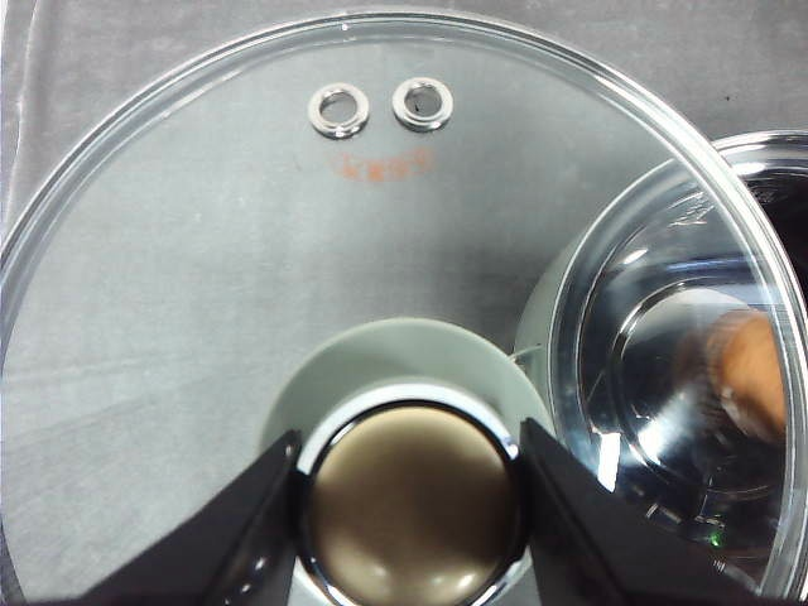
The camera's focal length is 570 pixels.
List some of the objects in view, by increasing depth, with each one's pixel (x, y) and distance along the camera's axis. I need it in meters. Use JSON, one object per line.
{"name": "light green cup", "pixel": [365, 368], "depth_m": 0.116}
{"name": "stainless steel pot", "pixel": [609, 336], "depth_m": 0.361}
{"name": "metal ring", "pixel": [409, 119], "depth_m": 0.454}

